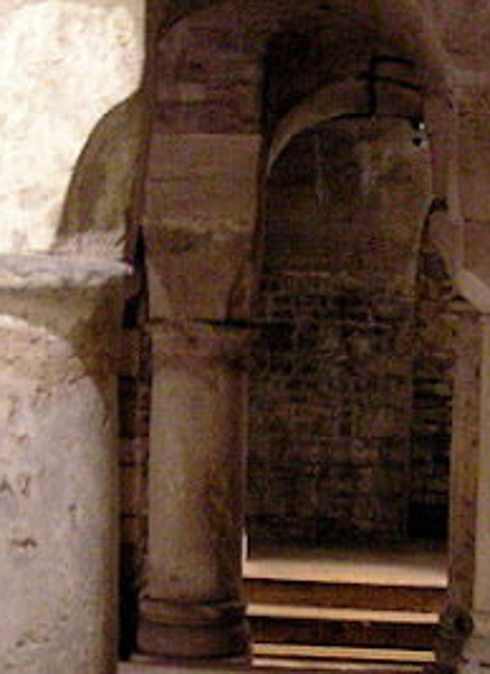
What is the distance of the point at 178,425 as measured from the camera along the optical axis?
9147 millimetres

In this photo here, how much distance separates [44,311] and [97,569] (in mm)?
550

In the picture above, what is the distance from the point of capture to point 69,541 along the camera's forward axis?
348 centimetres

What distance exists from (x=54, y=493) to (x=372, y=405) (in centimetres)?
1237

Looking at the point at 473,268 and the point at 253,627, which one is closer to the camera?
the point at 473,268

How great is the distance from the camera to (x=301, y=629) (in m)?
11.5

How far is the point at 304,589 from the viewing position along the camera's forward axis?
12325 millimetres

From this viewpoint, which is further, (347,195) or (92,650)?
(347,195)

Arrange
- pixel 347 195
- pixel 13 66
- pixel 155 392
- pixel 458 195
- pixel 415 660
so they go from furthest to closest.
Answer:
1. pixel 347 195
2. pixel 415 660
3. pixel 155 392
4. pixel 458 195
5. pixel 13 66

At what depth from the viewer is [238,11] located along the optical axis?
8.54m

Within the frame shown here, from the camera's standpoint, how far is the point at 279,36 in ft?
28.9

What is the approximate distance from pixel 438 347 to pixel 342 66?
6402mm

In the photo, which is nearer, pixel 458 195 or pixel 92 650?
pixel 92 650

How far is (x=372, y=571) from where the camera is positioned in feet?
42.2

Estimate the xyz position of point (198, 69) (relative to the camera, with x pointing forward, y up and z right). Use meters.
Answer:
(8.75, 1.35, -0.23)

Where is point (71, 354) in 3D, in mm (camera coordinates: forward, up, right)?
(3514, -38, -358)

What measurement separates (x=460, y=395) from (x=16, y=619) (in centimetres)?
686

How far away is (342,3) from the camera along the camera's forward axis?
814 centimetres

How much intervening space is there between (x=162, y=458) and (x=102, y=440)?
5624mm

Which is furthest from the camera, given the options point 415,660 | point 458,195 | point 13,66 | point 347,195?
point 347,195

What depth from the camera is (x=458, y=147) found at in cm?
742

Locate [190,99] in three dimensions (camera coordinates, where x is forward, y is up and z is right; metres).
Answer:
(8.76, 1.20, -0.27)

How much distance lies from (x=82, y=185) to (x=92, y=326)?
292 millimetres
